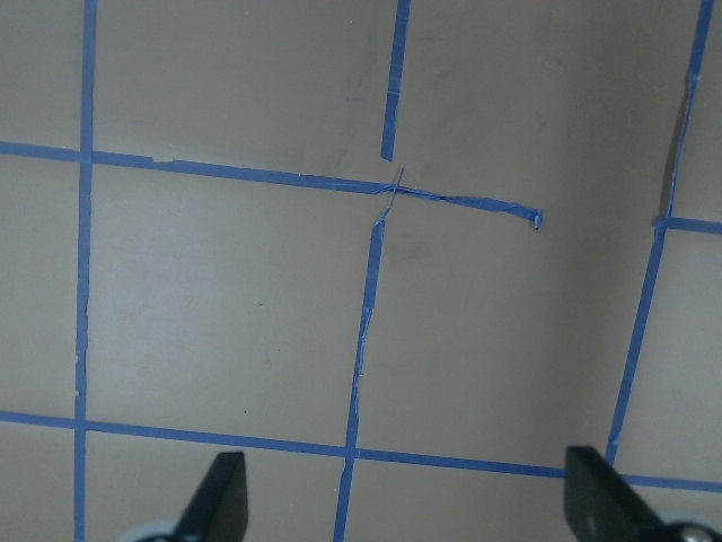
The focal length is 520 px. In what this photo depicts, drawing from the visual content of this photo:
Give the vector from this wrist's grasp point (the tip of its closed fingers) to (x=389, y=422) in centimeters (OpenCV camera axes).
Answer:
(1.2, 7.8, 31.5)

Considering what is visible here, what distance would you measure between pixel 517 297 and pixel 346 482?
231 mm

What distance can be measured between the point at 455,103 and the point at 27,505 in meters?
0.531

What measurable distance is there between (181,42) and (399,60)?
17.3cm

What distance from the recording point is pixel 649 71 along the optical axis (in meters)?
0.419

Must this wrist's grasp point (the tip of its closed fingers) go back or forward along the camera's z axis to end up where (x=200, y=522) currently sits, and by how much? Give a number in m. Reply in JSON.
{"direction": "back", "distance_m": 0.050}

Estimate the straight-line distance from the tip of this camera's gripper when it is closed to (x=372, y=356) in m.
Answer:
0.303

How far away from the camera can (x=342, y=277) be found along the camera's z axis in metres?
0.450

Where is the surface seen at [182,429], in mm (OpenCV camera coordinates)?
(-164, 142, 475)

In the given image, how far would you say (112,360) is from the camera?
462 millimetres

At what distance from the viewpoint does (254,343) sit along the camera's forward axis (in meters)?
0.460

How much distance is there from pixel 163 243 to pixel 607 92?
38.7cm

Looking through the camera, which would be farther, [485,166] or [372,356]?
[372,356]

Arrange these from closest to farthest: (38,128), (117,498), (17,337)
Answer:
(38,128) → (17,337) → (117,498)

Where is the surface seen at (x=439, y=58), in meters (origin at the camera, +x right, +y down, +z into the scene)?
(0.061, -0.171, 0.416)

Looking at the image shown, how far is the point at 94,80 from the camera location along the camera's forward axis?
1.370ft

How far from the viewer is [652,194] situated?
43.8 cm

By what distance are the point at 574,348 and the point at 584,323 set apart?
0.078 feet

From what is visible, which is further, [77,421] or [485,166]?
[77,421]

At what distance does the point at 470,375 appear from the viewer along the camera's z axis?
467 millimetres

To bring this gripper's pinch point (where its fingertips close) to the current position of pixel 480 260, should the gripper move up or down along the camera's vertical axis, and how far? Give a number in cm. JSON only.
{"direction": "up", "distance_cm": 6.9}

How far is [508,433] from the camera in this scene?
0.478m

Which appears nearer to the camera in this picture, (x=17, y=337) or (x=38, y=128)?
(x=38, y=128)

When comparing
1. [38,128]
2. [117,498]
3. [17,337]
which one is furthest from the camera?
[117,498]

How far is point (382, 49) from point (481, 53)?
78 mm

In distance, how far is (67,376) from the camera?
18.30 inches

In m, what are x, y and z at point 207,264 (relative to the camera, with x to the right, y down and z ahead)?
(-0.133, -0.007, 0.447)
